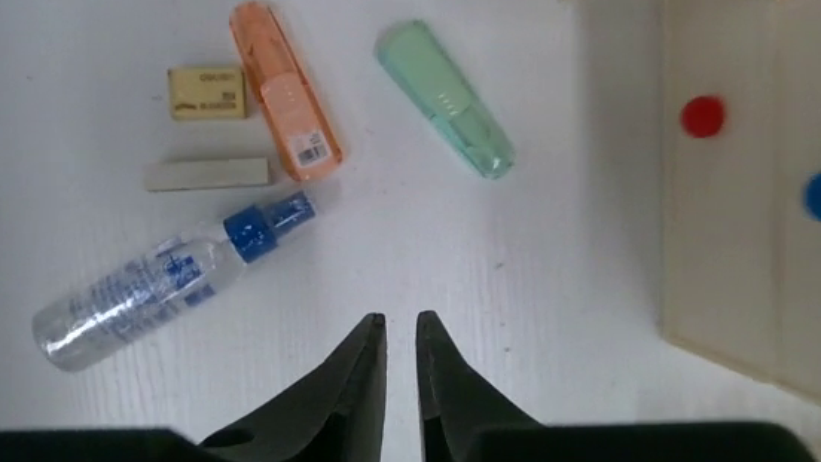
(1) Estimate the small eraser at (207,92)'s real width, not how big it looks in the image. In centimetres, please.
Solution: approx. 2.4 cm
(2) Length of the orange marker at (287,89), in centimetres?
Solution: approx. 8.6 cm
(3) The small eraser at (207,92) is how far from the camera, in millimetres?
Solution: approx. 263 mm
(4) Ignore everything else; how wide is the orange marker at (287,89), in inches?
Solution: approx. 1.0 in
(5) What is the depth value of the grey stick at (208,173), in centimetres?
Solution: approx. 26.1 cm
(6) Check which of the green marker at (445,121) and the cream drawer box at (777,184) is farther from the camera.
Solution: the green marker
